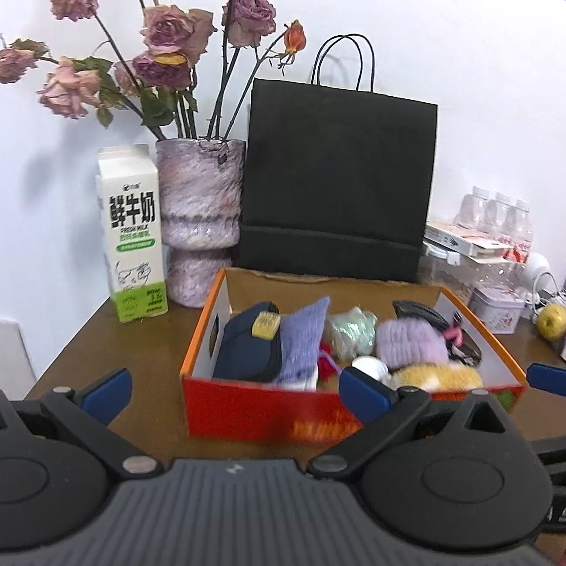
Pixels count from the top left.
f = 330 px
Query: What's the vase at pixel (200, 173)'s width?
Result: 4.1 in
